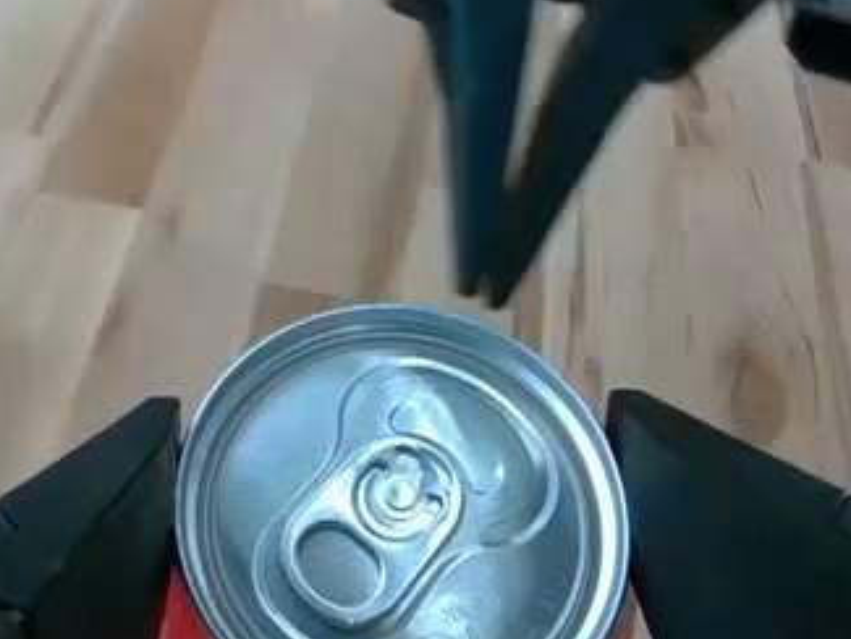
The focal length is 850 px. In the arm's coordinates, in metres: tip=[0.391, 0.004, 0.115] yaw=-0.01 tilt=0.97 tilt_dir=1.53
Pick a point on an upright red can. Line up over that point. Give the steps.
Upright red can: pixel (396, 519)
Going straight down, the gripper lands at: (395, 438)
Error right in the picture ≈ -0.001 m
Error up in the picture ≈ -0.012 m
Picture right, in the arm's axes = (cos(yaw), sin(yaw)) = (cos(-0.01), sin(-0.01)) = (1.000, -0.010)
Picture up, in the arm's axes = (-sin(yaw), cos(yaw)) = (0.010, 1.000)
Move = error right * picture right + error up * picture up = -0.001 * (1.000, -0.010) + (-0.012) * (0.010, 1.000) = (-0.001, -0.012) m
New position = tip + move = (0.391, 0.004) + (-0.001, -0.012) = (0.390, -0.008) m
Length of the move = sqrt((-0.001)^2 + (-0.012)^2) = 0.012 m
Lined up already (within 0.02 m)? 0.012 < 0.02, so yes
